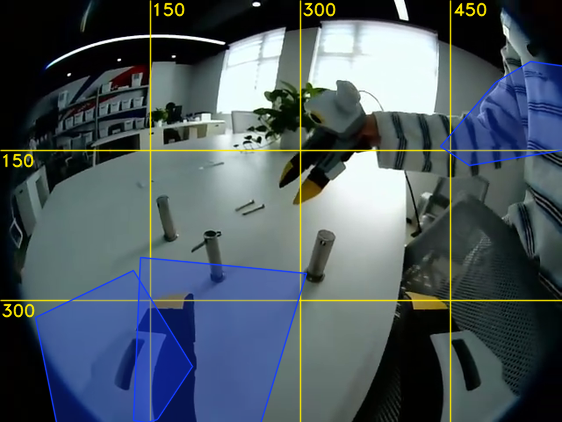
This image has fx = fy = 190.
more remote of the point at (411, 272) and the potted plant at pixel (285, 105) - The potted plant at pixel (285, 105).
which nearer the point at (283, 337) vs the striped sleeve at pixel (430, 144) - The point at (283, 337).
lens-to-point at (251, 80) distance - 111.1 inches.
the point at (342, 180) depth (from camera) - 23.0 inches.
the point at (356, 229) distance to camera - 13.3 inches.
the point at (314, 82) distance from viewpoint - 87.5 inches.
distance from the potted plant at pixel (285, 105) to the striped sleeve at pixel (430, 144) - 28.2 inches.
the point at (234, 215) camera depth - 12.4 inches.
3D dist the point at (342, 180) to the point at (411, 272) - 15.0 inches.
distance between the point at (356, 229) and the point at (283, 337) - 9.6 inches.
